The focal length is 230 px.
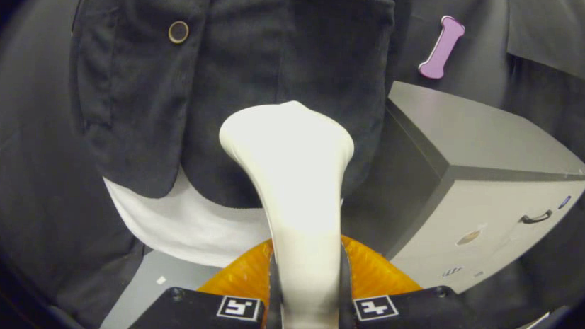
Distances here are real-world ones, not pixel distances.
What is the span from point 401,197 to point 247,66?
0.644 feet

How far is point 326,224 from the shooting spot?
0.388 feet

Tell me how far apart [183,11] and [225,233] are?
27.0cm

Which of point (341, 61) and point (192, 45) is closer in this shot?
point (192, 45)

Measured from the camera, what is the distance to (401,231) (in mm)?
196

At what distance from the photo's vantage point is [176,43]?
0.142 m

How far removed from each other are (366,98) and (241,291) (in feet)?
0.636

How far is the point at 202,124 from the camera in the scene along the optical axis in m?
0.190

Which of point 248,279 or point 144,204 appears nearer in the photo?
point 248,279

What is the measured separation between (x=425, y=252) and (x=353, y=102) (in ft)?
0.702

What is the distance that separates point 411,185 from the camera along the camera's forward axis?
0.610ft

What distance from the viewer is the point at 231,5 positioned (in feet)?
0.437

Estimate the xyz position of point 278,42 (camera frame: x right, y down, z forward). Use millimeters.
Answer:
(-14, -114, 161)

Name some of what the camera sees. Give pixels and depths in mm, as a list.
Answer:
- black jacket [249,32]: 151 mm
- white garment steamer [296,187]: 123 mm
- grey cabinet [491,187]: 149 mm

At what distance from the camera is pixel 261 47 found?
0.529 feet

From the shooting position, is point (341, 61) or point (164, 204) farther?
point (164, 204)

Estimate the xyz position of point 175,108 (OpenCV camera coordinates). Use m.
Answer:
(-0.101, -0.052, 0.171)

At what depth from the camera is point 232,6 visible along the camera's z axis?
13.4 cm
